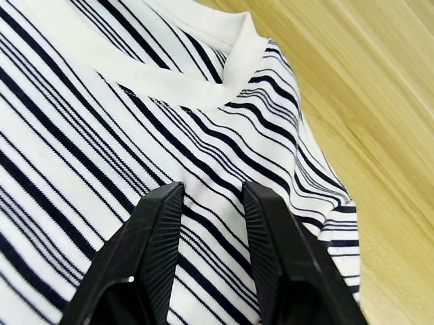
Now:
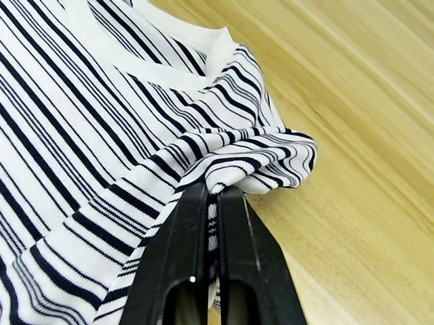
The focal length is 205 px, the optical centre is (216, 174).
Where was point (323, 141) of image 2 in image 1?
[364, 172]
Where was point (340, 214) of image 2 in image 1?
[384, 261]
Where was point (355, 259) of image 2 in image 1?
[397, 310]
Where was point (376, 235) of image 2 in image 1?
[413, 278]
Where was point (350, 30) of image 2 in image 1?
[378, 30]
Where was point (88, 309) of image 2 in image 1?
out of view
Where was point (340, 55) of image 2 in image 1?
[372, 61]
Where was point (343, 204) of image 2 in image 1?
[386, 248]
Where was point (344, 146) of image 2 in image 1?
[383, 177]
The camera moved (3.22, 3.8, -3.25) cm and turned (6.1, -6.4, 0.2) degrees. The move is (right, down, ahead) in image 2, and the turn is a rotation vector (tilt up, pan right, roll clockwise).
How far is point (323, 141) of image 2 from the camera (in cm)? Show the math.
Match in image 1: (364, 172)
Lens distortion: small
Without the rotation = (364, 172) rotated by (-6.1, 6.4, -0.2) degrees = (403, 194)
Parallax in x = 403 - 323 = 80 px
Pixels from centre = 403 - 216 = 187 px
Depth = (focal length · move right - pixels from centre · move ahead) / parallax = (205 · 3.22 - 187 · (-3.25)) / 80 = (660.1 - (-607.75)) / 80 = 1267.85 / 80 = 15.8 cm
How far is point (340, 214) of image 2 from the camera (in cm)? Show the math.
Match in image 1: (384, 261)
Lens distortion: small
Without the rotation = (384, 261) rotated by (-6.1, 6.4, -0.2) degrees = (439, 299)
Parallax in x = 439 - 340 = 99 px
Pixels from centre = 439 - 216 = 223 px
Depth = (focal length · move right - pixels from centre · move ahead) / parallax = (205 · 3.22 - 223 · (-3.25)) / 99 = (660.1 - (-724.75)) / 99 = 1384.85 / 99 = 14.0 cm
